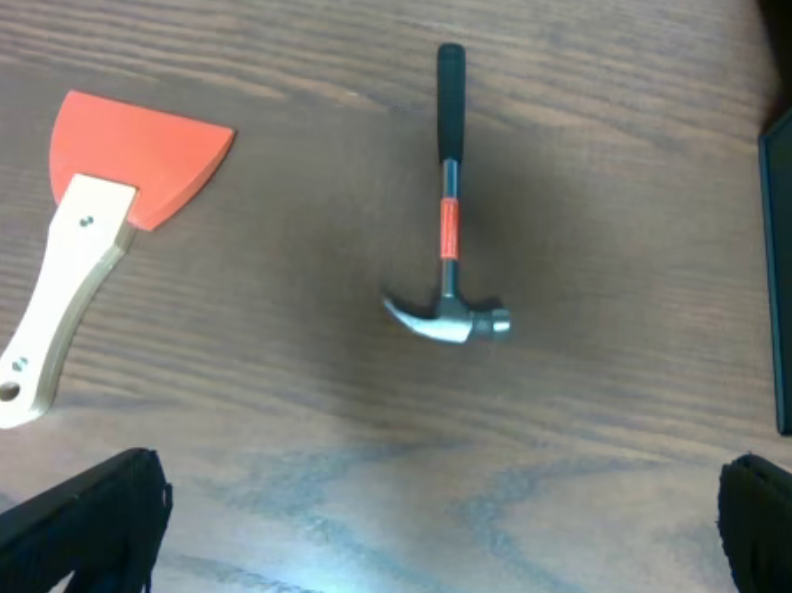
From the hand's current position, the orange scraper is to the left.
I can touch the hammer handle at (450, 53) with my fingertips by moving 0.003 metres to the right, 0.045 metres up and 0.301 metres forward.
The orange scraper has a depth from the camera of 0.310 metres.
